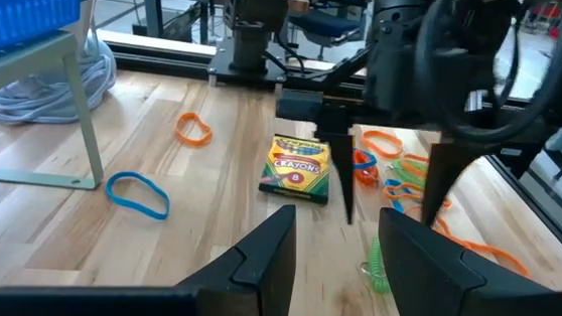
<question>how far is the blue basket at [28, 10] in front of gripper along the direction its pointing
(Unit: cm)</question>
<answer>12.1 centimetres</answer>
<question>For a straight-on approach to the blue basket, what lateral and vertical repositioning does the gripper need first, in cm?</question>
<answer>18.2 centimetres left, 7.9 centimetres up</answer>
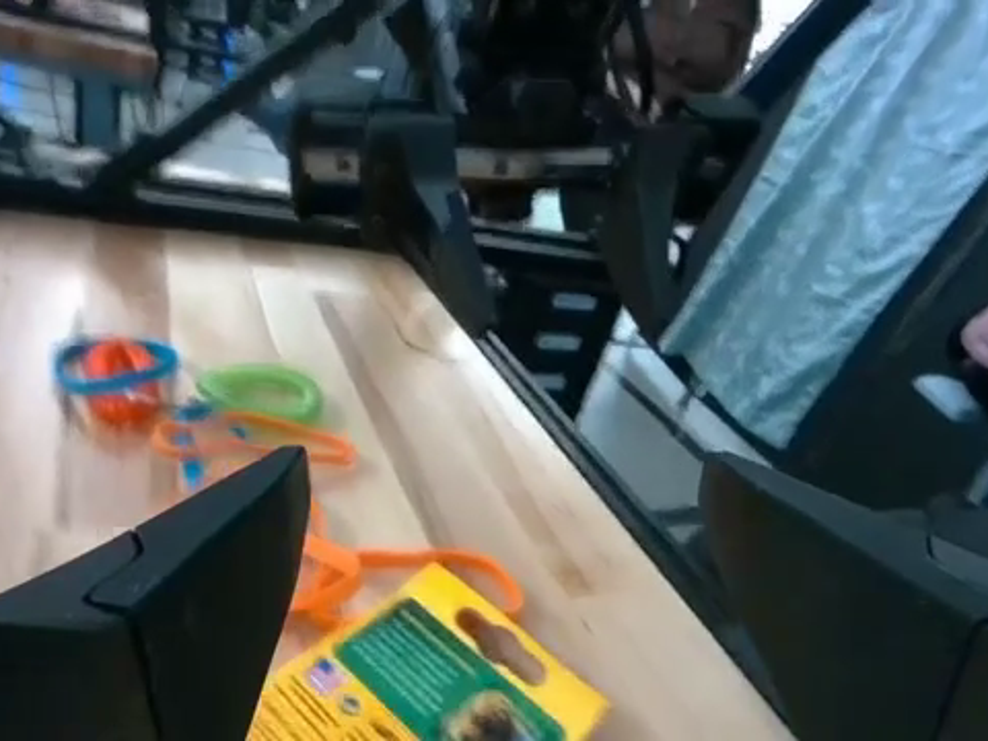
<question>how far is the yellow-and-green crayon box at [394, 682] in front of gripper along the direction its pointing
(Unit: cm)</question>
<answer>5.0 centimetres</answer>
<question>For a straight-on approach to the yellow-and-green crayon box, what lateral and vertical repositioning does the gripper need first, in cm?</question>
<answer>2.5 centimetres left, 9.0 centimetres down</answer>
